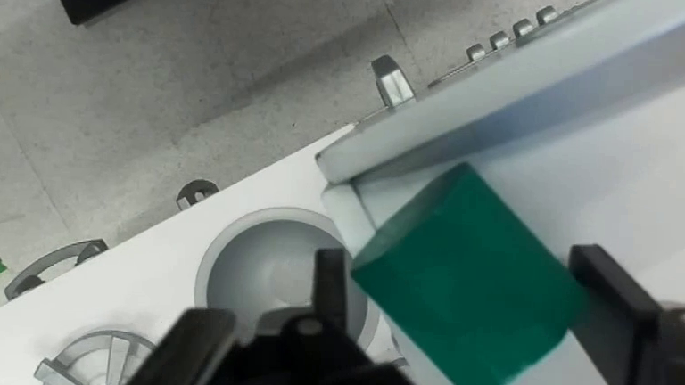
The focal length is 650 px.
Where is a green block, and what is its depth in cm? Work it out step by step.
Position in the image: (457, 270)
Edges: (412, 338), (528, 229)
Span in pixels = sqrt((528 - 412)^2 + (338 - 229)^2) = 159 px
True span: about 3.6 cm
Distance from the camera = focal length * true span / span in pixels = 650 * 3.6 / 159 = 14.7 cm
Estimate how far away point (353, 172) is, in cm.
16.0
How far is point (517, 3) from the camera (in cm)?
94.7
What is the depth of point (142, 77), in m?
1.001
